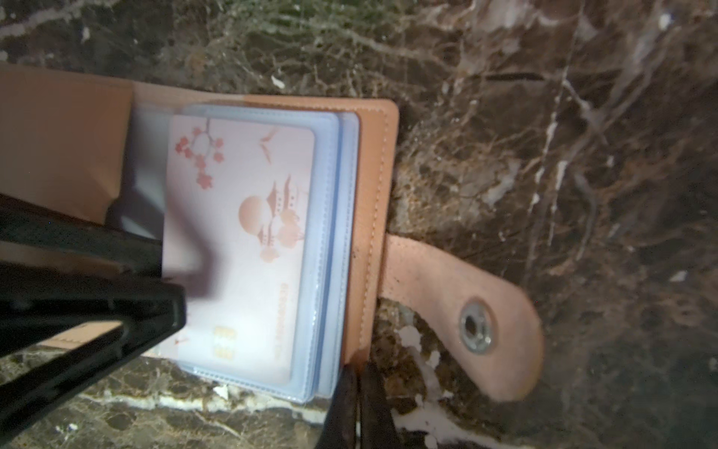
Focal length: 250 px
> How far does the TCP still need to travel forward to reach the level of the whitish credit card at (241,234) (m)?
0.018 m
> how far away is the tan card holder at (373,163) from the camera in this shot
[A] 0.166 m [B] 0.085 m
[B] 0.085 m
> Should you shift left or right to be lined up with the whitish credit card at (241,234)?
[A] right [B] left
[B] left
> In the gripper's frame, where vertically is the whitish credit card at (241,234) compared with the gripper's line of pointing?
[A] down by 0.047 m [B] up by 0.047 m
[B] up by 0.047 m
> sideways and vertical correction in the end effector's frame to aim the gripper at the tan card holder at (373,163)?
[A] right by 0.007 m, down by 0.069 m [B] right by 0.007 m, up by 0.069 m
[B] right by 0.007 m, up by 0.069 m
